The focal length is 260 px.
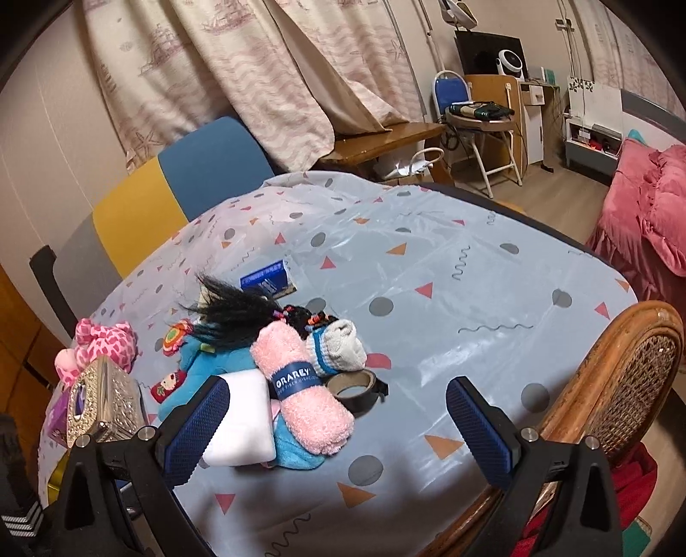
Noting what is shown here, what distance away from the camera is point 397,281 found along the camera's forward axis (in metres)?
0.348

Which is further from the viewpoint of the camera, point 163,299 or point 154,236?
point 154,236

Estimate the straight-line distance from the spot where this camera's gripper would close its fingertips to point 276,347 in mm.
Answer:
113

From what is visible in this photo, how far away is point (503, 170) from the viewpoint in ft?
4.639

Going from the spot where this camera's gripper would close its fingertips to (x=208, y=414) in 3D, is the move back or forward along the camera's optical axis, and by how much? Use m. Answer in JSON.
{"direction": "back", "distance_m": 0.042}

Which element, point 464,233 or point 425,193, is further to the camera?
point 425,193

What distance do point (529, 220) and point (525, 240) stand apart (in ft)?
0.234

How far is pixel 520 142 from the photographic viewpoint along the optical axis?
123.7cm

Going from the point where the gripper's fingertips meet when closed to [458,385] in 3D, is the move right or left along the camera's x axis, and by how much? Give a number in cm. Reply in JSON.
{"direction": "right", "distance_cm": 4.9}

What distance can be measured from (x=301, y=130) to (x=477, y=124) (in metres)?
0.967

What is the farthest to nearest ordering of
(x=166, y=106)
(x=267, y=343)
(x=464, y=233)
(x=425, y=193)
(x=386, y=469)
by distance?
(x=166, y=106), (x=425, y=193), (x=464, y=233), (x=267, y=343), (x=386, y=469)

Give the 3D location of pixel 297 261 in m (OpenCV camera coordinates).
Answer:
(-0.069, -0.065, 0.450)

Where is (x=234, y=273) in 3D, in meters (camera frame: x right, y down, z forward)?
(-0.203, -0.051, 0.493)

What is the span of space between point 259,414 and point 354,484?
101 mm

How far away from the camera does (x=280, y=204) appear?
608 millimetres

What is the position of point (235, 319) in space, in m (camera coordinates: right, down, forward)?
(-0.112, 0.023, 0.275)

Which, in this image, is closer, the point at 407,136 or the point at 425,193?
the point at 425,193

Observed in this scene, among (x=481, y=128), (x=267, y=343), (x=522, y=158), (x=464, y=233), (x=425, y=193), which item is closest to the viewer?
(x=267, y=343)

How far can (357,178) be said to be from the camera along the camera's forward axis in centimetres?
65.3

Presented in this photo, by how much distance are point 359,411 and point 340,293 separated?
0.176m

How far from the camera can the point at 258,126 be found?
0.821 metres

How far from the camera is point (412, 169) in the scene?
35.68 inches

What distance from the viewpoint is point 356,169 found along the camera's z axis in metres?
0.814

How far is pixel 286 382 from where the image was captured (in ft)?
0.689

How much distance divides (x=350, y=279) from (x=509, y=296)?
0.725ft

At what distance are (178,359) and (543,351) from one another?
20.10 inches

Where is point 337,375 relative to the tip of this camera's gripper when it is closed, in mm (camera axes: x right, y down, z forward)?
(-1, 39, 124)
